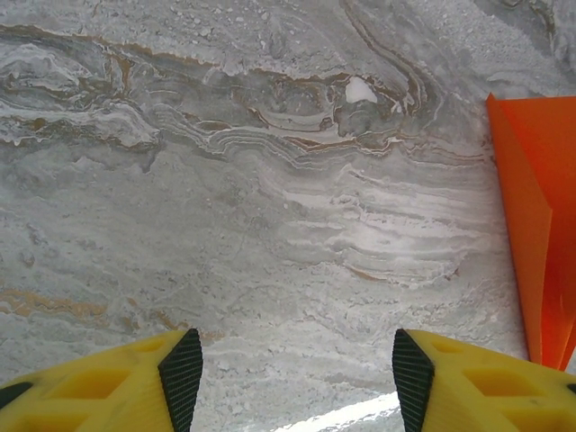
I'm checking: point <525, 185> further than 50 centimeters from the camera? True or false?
false

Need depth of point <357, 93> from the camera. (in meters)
0.22 meters

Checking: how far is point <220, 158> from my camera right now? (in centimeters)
19 centimeters

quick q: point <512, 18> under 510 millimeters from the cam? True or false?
true

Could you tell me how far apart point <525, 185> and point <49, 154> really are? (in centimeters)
26 centimeters

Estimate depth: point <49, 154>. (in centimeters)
16 centimeters

